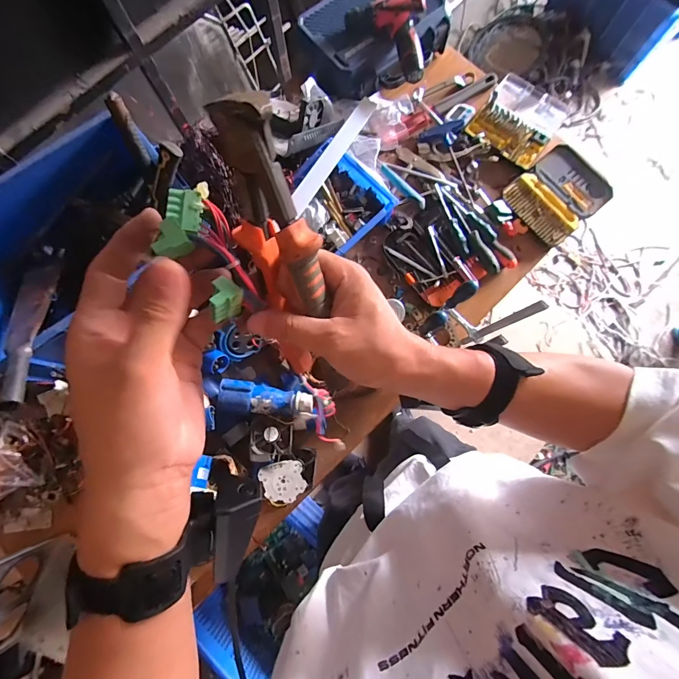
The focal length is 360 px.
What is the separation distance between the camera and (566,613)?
21.1cm

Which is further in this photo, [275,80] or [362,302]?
[275,80]

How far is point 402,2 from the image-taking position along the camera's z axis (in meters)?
0.85

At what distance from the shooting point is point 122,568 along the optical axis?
189 mm

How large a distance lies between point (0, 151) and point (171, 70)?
584mm

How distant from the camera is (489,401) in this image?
275 mm

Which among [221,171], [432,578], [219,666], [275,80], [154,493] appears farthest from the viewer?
[275,80]

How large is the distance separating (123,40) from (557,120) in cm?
105.2

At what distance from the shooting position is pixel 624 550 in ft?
0.82

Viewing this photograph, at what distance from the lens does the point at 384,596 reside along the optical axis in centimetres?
33.7

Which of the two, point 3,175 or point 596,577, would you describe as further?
point 3,175

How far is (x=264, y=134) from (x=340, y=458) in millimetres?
709

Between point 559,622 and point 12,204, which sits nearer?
point 559,622

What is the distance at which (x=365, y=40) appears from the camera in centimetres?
86.6

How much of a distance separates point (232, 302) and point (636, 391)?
1.029 feet

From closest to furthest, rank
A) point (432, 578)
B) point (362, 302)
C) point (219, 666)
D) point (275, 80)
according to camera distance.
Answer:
point (362, 302)
point (432, 578)
point (219, 666)
point (275, 80)

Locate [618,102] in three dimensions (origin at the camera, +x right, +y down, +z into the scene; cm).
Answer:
(155.3, -132.0, 198.5)

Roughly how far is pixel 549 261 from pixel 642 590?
1772 millimetres

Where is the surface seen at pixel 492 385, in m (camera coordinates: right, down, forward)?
(0.114, 0.034, 0.266)

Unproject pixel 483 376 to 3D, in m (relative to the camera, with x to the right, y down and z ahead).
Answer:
(0.105, 0.027, 0.261)

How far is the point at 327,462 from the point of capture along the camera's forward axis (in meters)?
0.78

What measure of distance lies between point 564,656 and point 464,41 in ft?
8.15

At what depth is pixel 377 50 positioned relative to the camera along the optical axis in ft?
2.84
